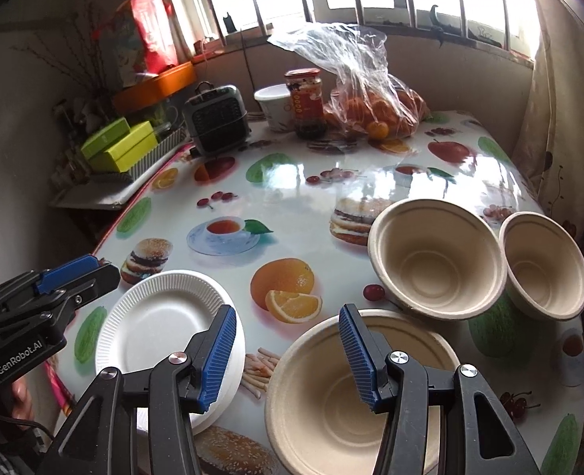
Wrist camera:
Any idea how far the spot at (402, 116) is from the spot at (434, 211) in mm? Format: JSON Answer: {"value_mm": 252}
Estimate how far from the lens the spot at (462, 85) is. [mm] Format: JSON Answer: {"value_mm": 435}
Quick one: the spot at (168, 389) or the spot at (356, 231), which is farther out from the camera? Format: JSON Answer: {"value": "spot at (356, 231)"}
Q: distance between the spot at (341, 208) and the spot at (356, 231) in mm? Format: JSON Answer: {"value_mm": 42}
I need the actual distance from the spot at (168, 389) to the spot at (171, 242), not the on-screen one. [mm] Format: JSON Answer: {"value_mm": 297}
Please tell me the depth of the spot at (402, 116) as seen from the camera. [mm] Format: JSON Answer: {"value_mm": 371}
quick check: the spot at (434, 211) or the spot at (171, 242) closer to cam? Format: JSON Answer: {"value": "spot at (434, 211)"}
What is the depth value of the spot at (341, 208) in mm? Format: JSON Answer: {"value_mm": 302}
